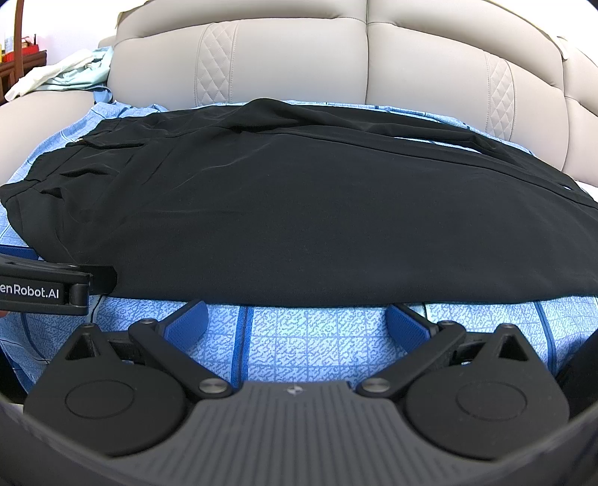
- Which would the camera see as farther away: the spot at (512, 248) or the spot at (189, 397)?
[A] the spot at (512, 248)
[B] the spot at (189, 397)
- [A] the spot at (512, 248)
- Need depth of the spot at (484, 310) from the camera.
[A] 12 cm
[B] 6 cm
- [A] 12 cm
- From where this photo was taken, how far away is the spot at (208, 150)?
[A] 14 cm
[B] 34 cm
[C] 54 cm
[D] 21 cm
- [D] 21 cm
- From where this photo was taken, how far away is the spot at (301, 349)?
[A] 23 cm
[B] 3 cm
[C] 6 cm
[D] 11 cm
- [D] 11 cm
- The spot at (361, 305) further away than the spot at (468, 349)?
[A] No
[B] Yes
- [B] Yes
